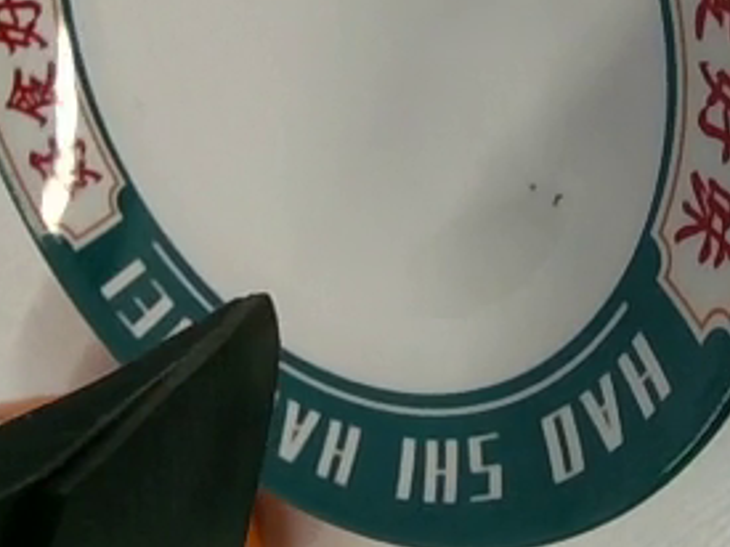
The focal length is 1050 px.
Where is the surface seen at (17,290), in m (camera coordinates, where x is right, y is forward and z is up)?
(-0.114, 0.372, -0.005)

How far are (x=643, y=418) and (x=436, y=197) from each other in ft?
0.220

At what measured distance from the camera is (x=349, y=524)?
0.228 metres

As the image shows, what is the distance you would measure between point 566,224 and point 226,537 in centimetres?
9.0

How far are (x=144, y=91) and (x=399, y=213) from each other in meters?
0.069

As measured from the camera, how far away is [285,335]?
0.244 metres

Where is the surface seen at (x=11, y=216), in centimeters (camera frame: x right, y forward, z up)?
(-11.2, 35.6, 1.9)

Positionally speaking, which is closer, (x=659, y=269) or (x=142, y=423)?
(x=142, y=423)

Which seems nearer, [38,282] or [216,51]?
[216,51]

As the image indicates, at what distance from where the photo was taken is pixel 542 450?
0.194 metres

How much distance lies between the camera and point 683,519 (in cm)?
24.6

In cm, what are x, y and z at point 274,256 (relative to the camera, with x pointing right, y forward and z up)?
(-2.0, 24.3, 0.4)

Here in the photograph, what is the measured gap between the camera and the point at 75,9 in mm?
245

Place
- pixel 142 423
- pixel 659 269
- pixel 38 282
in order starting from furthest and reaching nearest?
1. pixel 38 282
2. pixel 659 269
3. pixel 142 423

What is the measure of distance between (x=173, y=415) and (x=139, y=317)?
0.149 meters

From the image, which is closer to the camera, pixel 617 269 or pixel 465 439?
pixel 617 269

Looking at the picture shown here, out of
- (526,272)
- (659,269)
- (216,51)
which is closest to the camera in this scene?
(659,269)

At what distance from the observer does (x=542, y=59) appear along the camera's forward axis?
0.609 feet

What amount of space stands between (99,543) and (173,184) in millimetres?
161

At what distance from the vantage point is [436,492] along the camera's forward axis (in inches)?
8.42

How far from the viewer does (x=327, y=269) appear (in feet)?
0.775

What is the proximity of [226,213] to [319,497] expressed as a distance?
0.219 ft

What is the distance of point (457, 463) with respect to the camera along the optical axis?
21.1cm
